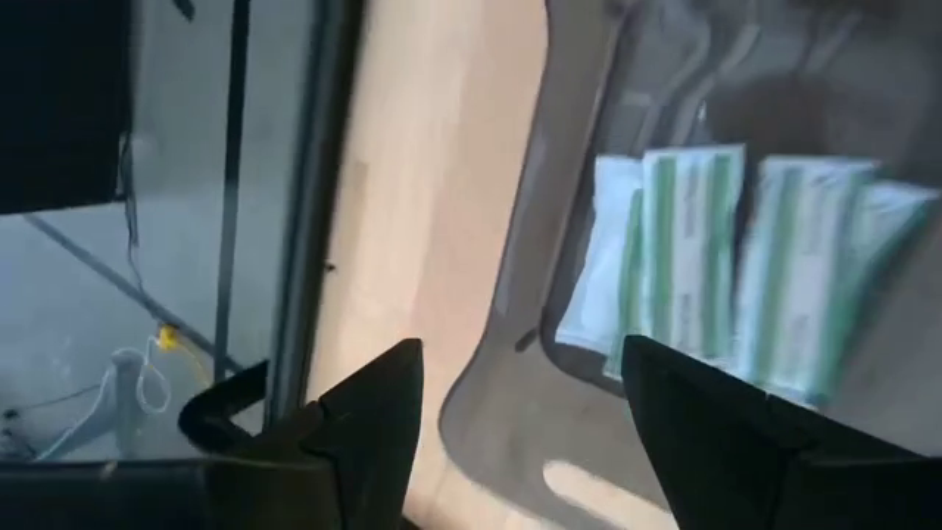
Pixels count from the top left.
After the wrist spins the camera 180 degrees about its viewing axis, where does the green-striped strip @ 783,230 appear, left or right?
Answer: left
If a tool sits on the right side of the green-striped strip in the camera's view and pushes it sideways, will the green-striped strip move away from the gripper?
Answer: no
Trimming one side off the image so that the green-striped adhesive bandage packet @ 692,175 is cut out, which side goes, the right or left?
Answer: right
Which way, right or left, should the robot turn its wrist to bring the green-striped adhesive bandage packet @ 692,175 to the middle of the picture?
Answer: right
